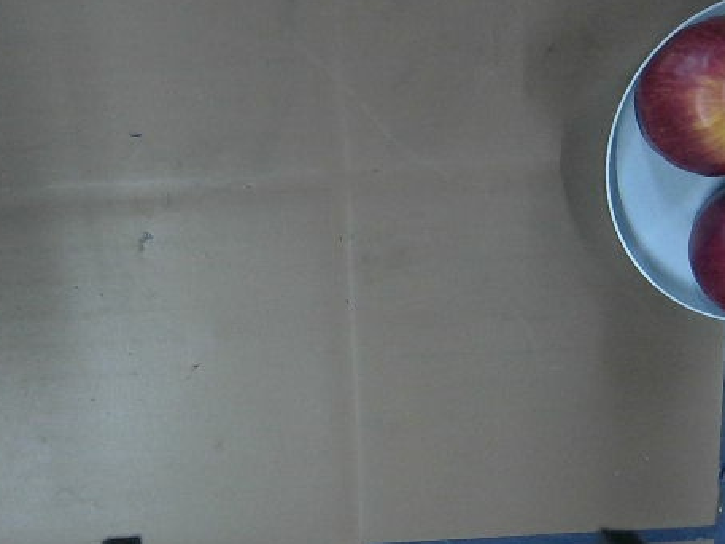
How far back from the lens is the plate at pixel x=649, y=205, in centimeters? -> The range from the camera to the plate at pixel x=649, y=205 is 44.2 cm.
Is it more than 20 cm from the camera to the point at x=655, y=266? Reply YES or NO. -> YES.
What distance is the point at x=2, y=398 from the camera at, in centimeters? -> Along the camera's viewing axis, the point at x=2, y=398 is 43.9 cm out.
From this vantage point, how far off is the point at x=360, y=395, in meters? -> From the viewpoint of this photo, the point at x=360, y=395 is 0.456 m away.
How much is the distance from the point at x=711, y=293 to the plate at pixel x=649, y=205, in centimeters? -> The segment joining the point at x=711, y=293 and the plate at pixel x=649, y=205 has a length of 6.0 cm.
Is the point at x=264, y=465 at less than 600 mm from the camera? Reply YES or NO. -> YES.
